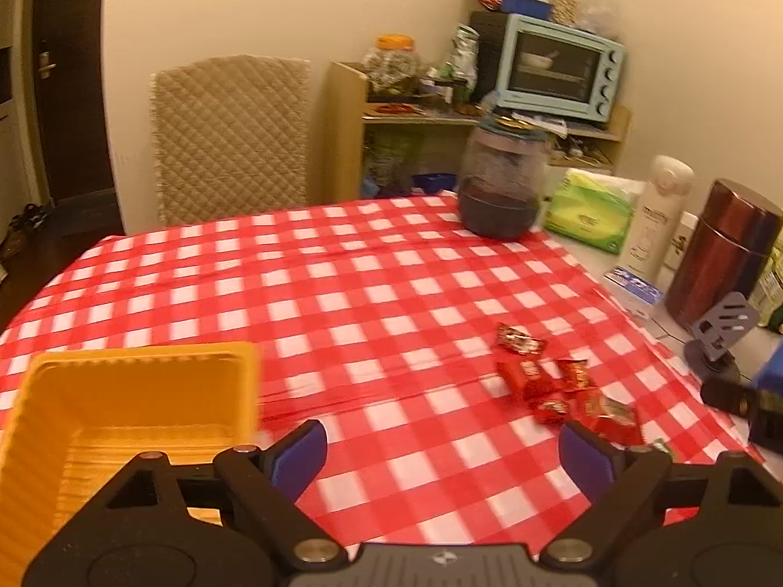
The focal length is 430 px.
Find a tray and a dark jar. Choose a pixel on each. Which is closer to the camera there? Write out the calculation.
Tray: pixel (137, 384), depth: about 27.2 cm
Dark jar: pixel (502, 187), depth: about 56.9 cm
Comparison: 27.2 < 56.9
Closer to the camera: tray
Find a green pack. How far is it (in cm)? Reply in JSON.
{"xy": [592, 210], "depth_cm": 64.5}
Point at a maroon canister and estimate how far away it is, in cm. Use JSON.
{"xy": [725, 254], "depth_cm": 45.0}
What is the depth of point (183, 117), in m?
0.872
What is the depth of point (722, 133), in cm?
93.2
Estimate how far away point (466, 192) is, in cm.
59.7
